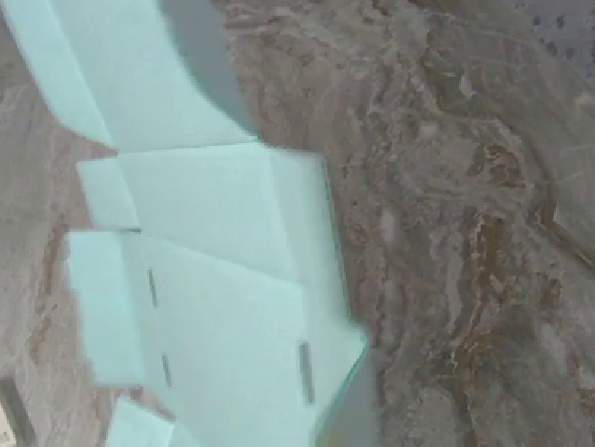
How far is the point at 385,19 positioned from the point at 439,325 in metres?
0.34

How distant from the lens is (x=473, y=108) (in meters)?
0.54

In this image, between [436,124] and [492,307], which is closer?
[492,307]

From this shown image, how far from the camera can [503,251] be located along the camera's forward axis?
17.77 inches

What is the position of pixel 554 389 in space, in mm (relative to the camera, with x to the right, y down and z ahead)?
(184, 118, 390)

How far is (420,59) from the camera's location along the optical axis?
0.57 meters

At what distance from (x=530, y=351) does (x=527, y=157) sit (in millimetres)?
185

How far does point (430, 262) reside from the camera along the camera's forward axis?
0.45 m

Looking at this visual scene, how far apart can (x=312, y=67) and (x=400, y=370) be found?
30.8 cm

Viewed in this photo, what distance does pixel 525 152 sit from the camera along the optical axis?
1.662 ft

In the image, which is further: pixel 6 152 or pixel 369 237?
pixel 6 152

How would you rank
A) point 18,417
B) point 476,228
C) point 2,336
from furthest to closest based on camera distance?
point 476,228 > point 2,336 > point 18,417

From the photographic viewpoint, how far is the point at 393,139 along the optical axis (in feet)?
1.69

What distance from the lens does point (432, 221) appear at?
0.47 metres

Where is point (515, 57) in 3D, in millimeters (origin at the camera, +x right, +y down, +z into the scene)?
(218, -165, 571)

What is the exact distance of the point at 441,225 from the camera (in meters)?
0.47

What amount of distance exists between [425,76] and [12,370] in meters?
0.43

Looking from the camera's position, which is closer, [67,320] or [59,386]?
[59,386]

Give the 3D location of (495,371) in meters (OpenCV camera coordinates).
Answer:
(0.143, 0.107, 0.398)

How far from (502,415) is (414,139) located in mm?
250

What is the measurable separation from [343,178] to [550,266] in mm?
184

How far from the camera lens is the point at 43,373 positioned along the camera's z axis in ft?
1.31

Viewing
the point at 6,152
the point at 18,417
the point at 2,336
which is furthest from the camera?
the point at 6,152
